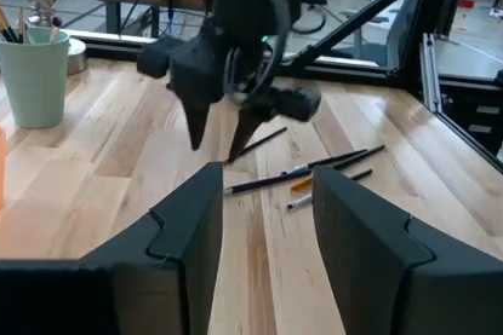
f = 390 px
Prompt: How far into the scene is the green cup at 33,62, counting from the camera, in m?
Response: 0.434 m

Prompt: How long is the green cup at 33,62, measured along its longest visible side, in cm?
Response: 12.4 cm

